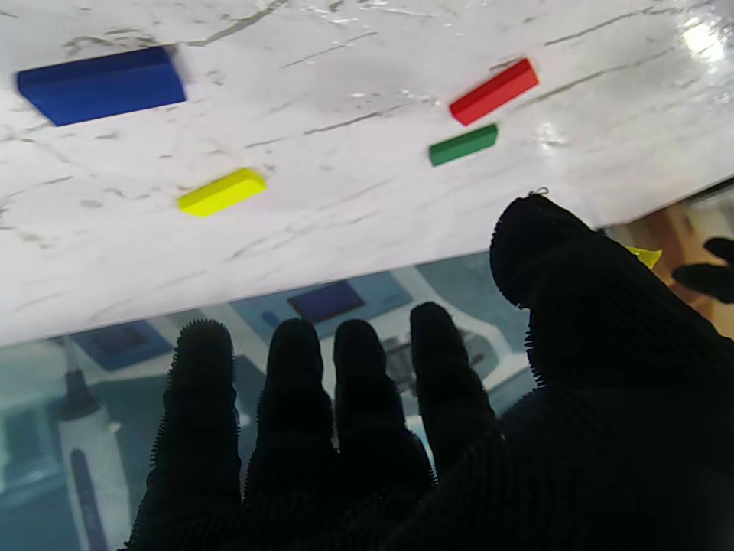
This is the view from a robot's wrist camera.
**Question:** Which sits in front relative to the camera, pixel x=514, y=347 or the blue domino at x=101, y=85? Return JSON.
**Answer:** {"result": "blue domino at x=101, y=85"}

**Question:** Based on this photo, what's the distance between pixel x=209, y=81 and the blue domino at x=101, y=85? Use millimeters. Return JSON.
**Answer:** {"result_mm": 33}

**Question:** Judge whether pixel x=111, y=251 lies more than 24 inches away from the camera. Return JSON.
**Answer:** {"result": false}

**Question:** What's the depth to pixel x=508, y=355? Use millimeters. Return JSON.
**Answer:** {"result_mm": 863}

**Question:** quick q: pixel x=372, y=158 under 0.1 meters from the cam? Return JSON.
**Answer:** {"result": false}

